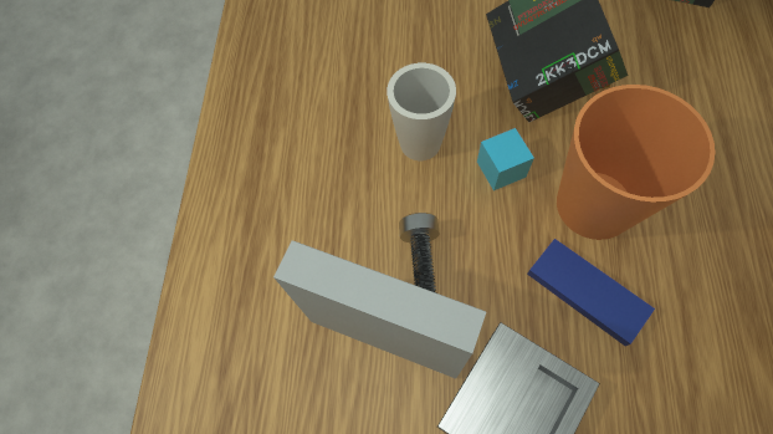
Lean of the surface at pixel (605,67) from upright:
0°
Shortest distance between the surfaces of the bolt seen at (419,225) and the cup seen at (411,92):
57 millimeters
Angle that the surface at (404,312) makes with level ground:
0°
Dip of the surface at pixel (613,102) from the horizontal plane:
82°
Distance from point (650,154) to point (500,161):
108 millimeters
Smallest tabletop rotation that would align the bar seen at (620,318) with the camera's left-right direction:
41°
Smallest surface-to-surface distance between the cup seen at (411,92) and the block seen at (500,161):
29 millimeters
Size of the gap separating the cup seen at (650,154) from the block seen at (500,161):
24 millimeters
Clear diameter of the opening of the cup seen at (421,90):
41 millimeters
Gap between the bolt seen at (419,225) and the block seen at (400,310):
14 millimeters
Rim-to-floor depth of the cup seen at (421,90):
67 millimeters
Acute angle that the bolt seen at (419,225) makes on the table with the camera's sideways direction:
86°
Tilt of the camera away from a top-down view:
25°
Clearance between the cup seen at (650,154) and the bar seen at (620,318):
18 millimeters
